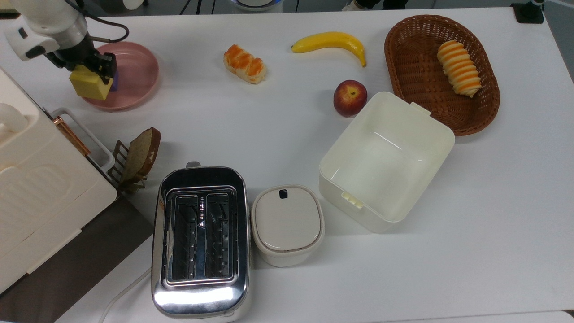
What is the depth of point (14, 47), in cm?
67.7
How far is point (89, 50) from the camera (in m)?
0.764
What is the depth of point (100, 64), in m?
0.832
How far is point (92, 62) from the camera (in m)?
0.801
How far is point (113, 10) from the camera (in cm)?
64.6
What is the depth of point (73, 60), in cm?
75.5
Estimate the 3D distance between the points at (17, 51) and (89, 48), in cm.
12.2
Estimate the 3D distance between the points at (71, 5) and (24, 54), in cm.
11.7
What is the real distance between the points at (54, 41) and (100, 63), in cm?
15.0
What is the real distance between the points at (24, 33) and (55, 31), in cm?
5.9
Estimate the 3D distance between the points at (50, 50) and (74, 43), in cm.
4.0
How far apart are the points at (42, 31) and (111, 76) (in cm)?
19.1
